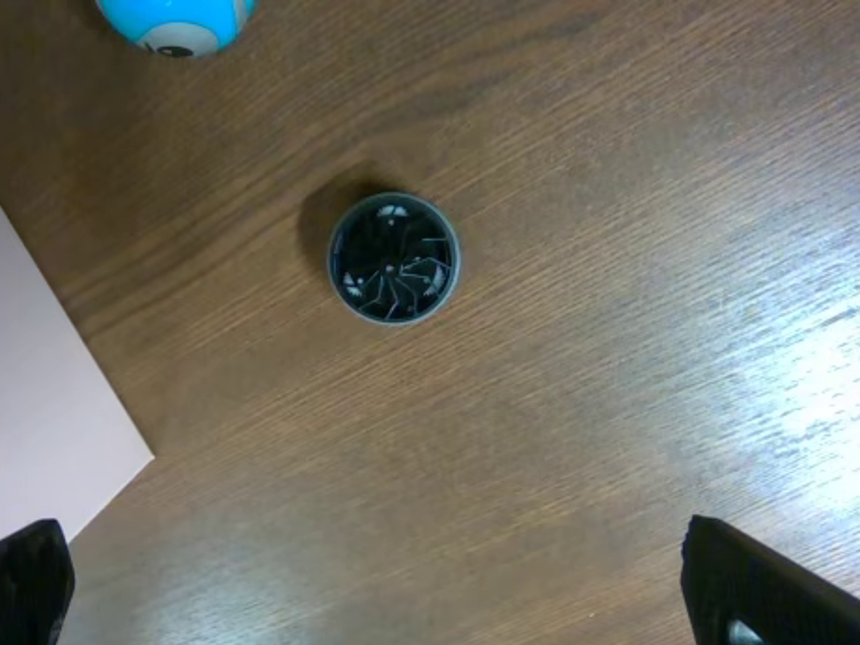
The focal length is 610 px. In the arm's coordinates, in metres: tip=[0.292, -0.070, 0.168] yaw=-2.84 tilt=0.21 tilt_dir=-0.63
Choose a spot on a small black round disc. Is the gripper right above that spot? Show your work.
Small black round disc: pixel (394, 258)
Where the gripper would land: (412, 321)
Error right in the picture ≈ -0.007 m
Error up in the picture ≈ 0.025 m
Picture right, in the arm's axes = (cos(yaw), sin(yaw)) = (cos(-2.84), sin(-2.84)) = (-0.955, -0.297)
Picture up, in the arm's axes = (-sin(yaw), cos(yaw)) = (0.297, -0.955)
Move = error right × picture right + error up × picture up = -0.007 × (-0.955, -0.297) + 0.025 × (0.297, -0.955) = (0.014, -0.022) m
Target = tip + move = (0.292, -0.070) + (0.014, -0.022) = (0.306, -0.092) m
Length of the move = √(0.014² + (-0.022)²) = 0.026 m
Lined up (within 0.02 m)? 0.026 ≥ 0.02, so no
